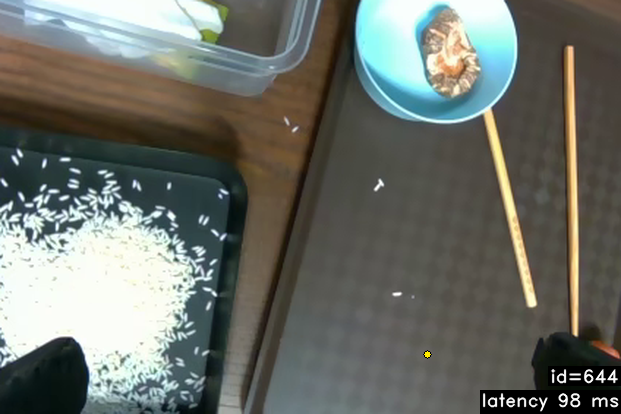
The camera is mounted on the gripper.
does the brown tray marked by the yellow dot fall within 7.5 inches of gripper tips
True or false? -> False.
